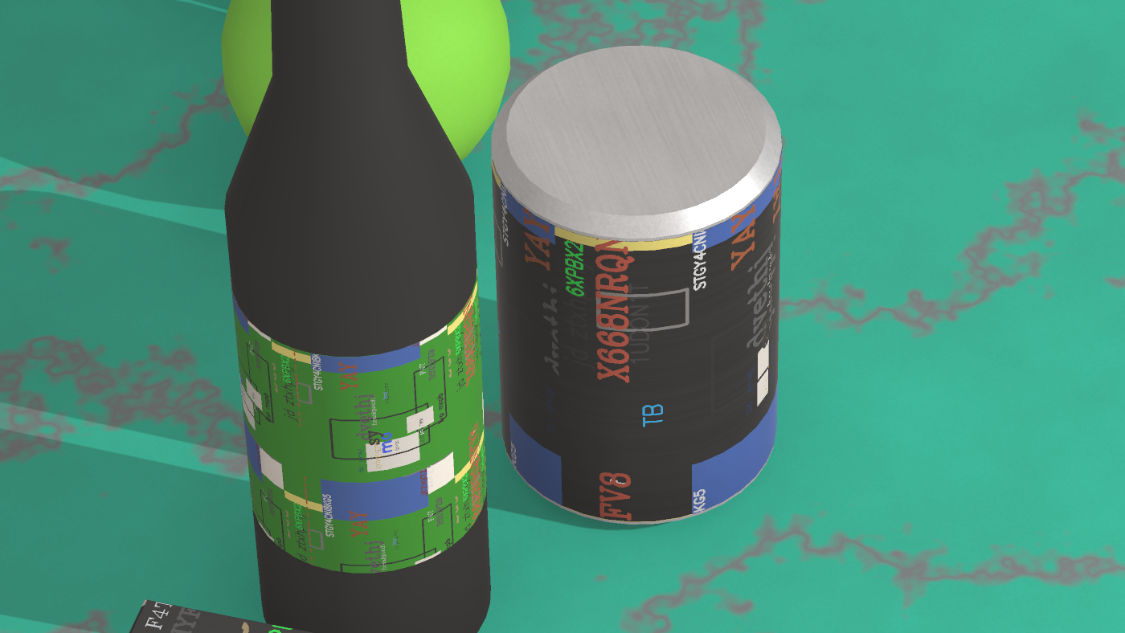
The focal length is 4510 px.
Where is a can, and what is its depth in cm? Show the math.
Pixel: (637, 282)
Endpoints: (636, 46), (636, 524)
Span in pixels = 524 - 46 = 478 px
True span ≈ 12.7 cm
Depth = focal length * true span / span in pixels = 4510 * 12.7 / 478 = 119.8 cm
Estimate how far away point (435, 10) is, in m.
1.247
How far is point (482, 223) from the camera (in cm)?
128.3
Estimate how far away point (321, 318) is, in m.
1.070
